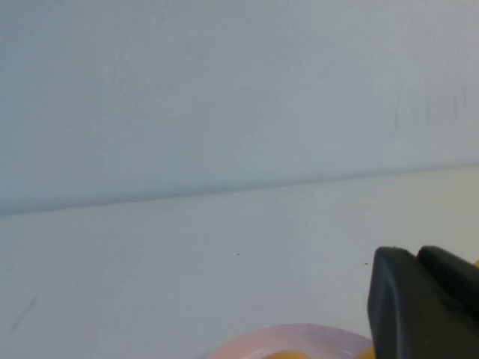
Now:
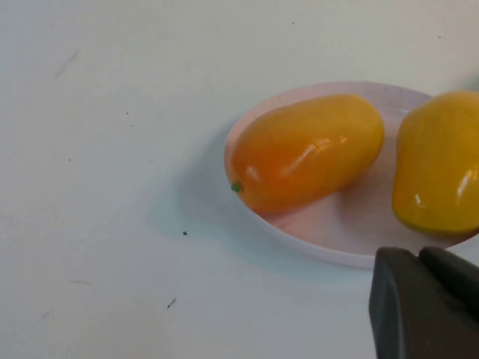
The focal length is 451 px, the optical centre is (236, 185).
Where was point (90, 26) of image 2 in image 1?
[55, 269]
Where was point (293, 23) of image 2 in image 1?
[242, 256]
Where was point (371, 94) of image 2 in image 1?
[316, 335]
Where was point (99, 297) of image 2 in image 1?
out of view
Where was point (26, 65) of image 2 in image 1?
out of view
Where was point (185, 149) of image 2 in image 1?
out of view
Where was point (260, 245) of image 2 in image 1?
out of view
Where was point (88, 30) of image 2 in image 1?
[52, 273]
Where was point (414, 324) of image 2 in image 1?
on the gripper
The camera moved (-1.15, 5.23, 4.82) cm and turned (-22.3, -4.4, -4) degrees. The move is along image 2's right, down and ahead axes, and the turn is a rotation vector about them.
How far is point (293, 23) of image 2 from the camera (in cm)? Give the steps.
Same point in image 1: (242, 256)
Lens distortion: small
Without the rotation = (242, 256) rotated by (22.3, 4.4, 4) degrees = (279, 79)
Shift in y = 79 - 23 = 56 px
Pixels from centre = 79 - 185 = -106 px
Depth = (focal length * move down - pixels from centre * move ahead) / shift = (451 * 5.23 - (-106) * 4.82) / 56 = (2358.73 - (-510.92)) / 56 = 2869.65 / 56 = 51.2 cm
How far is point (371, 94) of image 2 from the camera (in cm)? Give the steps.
Same point in image 1: (316, 335)
Lens distortion: small
Without the rotation = (316, 335) rotated by (22.3, 4.4, 4) degrees = (343, 161)
Shift in y = 161 - 94 = 67 px
Pixels from centre = 161 - 185 = -24 px
Depth = (focal length * move down - pixels from centre * move ahead) / shift = (451 * 5.23 - (-24) * 4.82) / 67 = (2358.73 - (-115.68)) / 67 = 2474.41 / 67 = 36.9 cm
